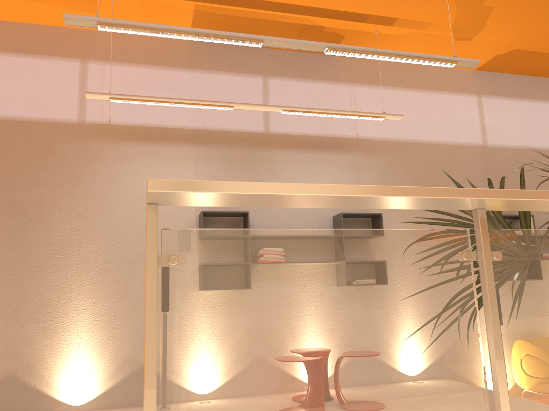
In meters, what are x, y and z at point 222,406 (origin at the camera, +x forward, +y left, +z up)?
(1.21, 0.13, -0.51)

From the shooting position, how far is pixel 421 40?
5.55m

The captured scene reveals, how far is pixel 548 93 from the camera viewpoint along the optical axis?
6603 mm

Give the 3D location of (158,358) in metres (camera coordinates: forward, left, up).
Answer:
(4.63, 1.13, -1.49)

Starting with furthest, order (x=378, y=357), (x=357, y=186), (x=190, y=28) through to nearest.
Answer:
(x=190, y=28) → (x=378, y=357) → (x=357, y=186)

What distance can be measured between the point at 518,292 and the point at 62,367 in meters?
4.16

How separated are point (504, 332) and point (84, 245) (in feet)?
13.4

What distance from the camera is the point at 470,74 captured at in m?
6.31

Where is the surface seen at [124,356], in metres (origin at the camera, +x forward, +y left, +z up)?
(4.55, 1.43, -1.44)

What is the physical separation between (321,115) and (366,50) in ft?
4.31

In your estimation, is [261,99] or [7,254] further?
[261,99]

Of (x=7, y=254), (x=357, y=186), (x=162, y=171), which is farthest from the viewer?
(x=162, y=171)

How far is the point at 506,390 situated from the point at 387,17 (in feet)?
14.8

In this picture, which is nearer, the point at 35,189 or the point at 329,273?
the point at 329,273

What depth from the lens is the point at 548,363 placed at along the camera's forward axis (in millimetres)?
1488

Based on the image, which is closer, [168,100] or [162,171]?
[168,100]

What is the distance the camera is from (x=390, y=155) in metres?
5.75

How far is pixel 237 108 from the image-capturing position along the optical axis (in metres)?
4.71

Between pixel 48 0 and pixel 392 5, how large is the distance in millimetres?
3380

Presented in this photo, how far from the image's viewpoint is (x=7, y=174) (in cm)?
459

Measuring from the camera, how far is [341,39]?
5.47 metres

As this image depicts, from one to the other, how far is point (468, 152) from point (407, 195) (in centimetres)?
528

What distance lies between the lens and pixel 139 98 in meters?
4.40
